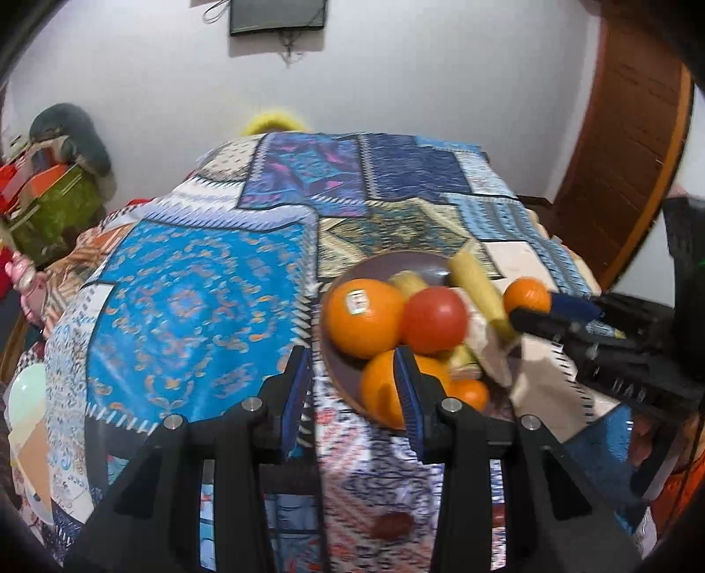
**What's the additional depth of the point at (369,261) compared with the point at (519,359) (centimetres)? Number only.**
7.4

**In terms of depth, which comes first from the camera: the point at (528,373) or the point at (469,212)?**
point at (528,373)

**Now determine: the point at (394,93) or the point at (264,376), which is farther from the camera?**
point at (394,93)

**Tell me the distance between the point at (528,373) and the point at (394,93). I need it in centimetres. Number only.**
129.6

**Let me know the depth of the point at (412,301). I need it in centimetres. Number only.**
17.9

